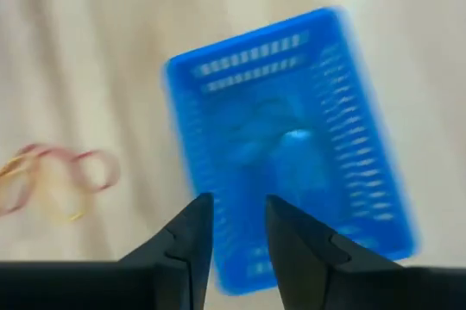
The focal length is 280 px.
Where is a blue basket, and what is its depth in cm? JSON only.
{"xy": [278, 127], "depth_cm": 21.9}
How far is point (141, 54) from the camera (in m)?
0.244
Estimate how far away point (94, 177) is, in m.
0.241
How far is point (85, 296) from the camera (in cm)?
3.5
